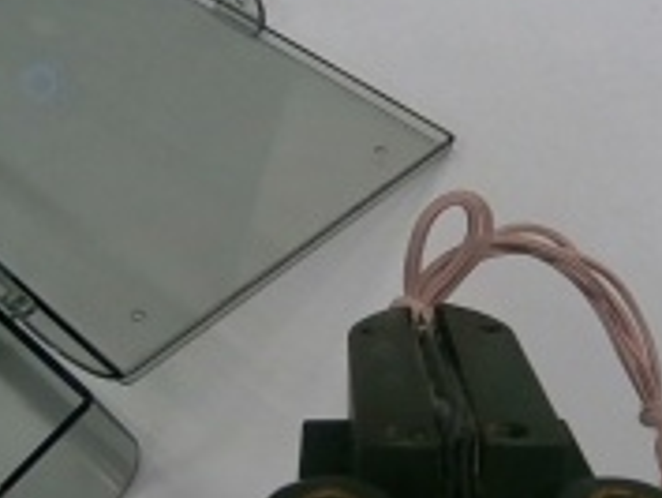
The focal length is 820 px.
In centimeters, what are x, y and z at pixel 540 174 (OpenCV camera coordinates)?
(6.1, -2.1, 23.7)

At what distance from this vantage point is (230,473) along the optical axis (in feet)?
0.660

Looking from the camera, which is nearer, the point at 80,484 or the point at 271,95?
the point at 80,484

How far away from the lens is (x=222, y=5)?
290 millimetres

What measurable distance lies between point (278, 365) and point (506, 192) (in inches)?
3.22

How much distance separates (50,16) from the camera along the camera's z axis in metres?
0.297

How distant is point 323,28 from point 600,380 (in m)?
0.148

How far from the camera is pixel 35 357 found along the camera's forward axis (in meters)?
0.223

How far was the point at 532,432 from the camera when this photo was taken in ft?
0.257

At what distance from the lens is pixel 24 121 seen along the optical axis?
272mm

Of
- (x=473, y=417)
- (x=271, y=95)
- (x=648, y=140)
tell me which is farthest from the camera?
(x=271, y=95)

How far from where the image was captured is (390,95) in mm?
259

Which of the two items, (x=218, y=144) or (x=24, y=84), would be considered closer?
(x=218, y=144)

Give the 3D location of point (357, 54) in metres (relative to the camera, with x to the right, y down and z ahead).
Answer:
(0.009, -0.062, 0.270)

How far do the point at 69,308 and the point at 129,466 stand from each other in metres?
0.053

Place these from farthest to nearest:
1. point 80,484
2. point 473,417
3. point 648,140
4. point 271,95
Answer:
point 271,95
point 648,140
point 80,484
point 473,417

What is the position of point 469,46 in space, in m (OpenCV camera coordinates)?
(0.044, -0.064, 0.265)

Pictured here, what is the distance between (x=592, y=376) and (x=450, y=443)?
0.443 ft

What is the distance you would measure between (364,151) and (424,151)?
1.8 cm

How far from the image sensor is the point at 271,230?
23.8 cm

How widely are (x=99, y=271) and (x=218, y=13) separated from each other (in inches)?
4.09

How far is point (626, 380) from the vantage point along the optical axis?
20.0cm
